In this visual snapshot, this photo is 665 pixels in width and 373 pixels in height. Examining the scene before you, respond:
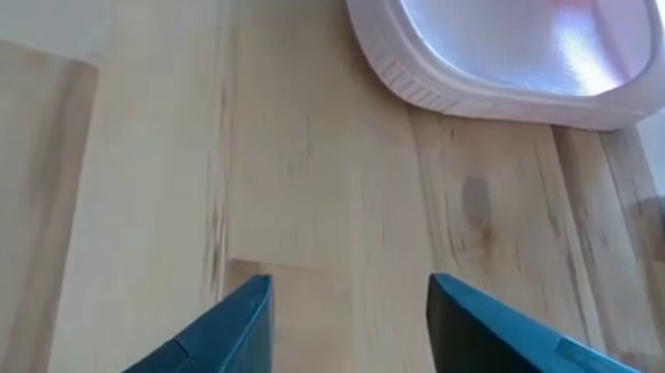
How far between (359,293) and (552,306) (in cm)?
10.0

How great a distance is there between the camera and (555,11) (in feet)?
0.964

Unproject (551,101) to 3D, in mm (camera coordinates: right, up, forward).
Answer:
(99, 39, 238)

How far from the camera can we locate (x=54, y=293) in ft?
0.406

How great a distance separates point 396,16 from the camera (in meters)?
0.199

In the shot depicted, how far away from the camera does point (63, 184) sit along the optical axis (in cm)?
13.5

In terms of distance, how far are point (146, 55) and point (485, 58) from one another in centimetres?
15.8

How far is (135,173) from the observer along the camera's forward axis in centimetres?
14.8

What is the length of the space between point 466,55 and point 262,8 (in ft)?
0.324

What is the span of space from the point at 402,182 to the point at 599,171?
145mm

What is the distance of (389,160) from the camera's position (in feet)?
0.670

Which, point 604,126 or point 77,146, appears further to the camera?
point 604,126

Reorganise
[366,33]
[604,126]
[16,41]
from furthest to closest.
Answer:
[604,126] → [366,33] → [16,41]

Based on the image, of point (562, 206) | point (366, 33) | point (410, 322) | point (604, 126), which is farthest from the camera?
point (604, 126)

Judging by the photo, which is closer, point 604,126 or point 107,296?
point 107,296

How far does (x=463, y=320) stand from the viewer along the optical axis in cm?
8.5

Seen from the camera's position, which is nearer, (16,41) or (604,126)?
(16,41)

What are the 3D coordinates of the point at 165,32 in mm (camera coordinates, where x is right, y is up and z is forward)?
(-57, 53, 173)

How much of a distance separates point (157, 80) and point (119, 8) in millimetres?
28

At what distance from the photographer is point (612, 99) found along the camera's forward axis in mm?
264

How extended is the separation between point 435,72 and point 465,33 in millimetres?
59

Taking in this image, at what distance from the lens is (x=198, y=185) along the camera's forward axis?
0.157 meters

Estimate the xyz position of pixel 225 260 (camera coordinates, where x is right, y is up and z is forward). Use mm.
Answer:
(-33, -23, 151)
